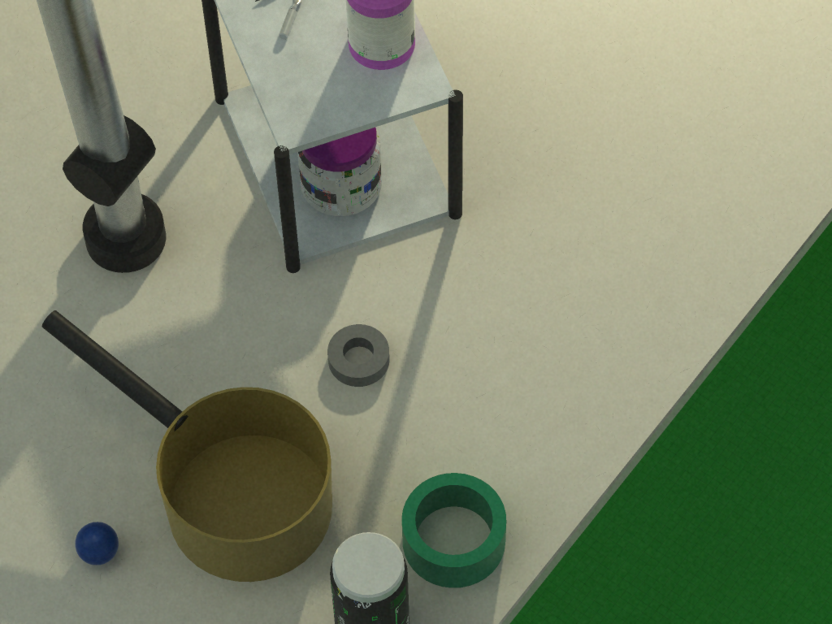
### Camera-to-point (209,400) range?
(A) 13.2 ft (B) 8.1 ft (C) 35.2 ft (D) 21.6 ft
(B)

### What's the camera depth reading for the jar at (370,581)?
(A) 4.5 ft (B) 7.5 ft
(B)

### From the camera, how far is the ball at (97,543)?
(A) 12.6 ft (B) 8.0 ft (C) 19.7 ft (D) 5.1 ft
(B)

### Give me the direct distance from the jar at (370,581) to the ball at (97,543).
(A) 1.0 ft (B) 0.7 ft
(A)

